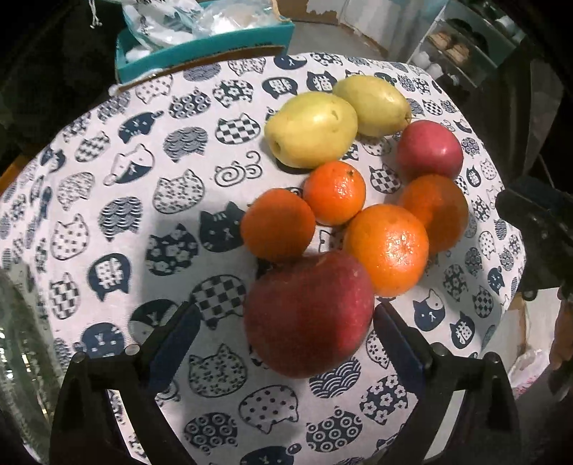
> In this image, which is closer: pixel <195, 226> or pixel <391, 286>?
Pixel <391, 286>.
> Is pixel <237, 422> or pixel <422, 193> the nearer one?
Pixel <237, 422>.
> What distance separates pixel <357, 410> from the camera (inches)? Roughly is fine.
~5 inches.
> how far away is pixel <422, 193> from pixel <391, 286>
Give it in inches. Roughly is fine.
~3 inches.
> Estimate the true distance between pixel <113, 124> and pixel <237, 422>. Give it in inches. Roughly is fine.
~11 inches.
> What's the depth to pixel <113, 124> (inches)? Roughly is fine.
~6 inches.
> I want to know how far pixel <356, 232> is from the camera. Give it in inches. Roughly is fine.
~5 inches.
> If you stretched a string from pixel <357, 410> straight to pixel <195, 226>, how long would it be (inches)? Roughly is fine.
~7 inches.
